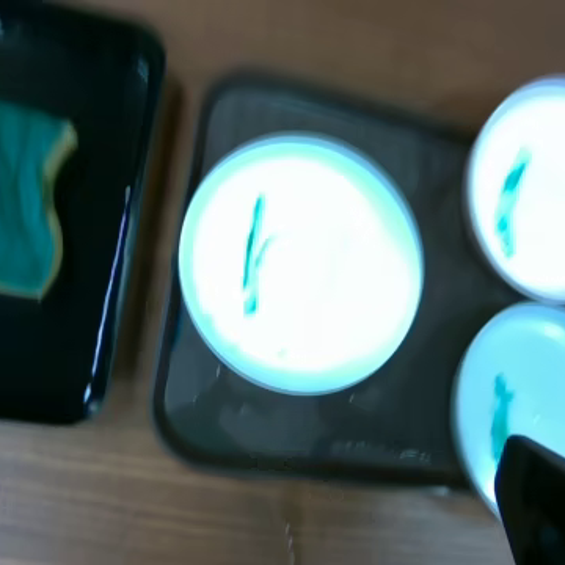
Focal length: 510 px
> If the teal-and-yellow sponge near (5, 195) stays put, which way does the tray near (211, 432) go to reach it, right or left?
left
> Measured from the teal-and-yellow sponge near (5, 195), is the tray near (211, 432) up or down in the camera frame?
down
